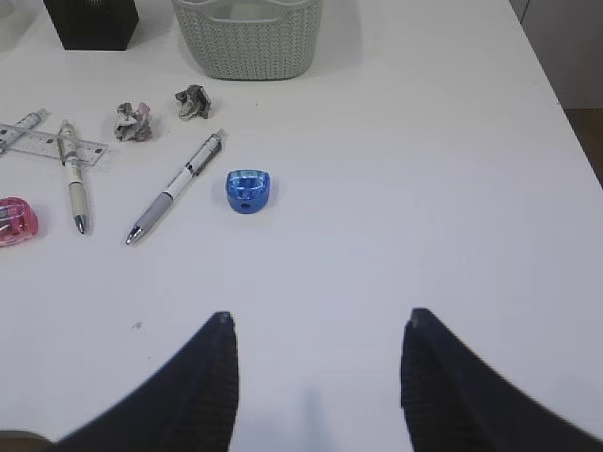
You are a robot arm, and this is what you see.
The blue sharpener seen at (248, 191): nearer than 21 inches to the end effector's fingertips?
Yes
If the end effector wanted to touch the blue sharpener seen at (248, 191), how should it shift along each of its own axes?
2.1 inches to the left, 3.0 inches down and 11.4 inches forward
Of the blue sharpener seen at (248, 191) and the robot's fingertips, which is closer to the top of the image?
The blue sharpener seen at (248, 191)
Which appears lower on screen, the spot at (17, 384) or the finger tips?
The spot at (17, 384)
